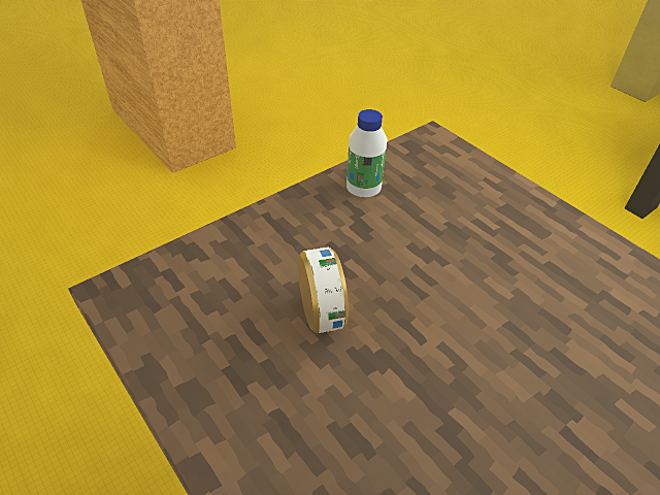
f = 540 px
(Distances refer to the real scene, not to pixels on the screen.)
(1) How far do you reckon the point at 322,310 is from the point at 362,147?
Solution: 24.8 cm
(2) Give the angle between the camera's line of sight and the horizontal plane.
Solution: 45°
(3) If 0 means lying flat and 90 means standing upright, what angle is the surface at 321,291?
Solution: 41°
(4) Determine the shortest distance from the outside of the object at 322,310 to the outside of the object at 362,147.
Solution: 16.3 cm
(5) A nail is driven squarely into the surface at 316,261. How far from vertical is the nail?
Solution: 3°
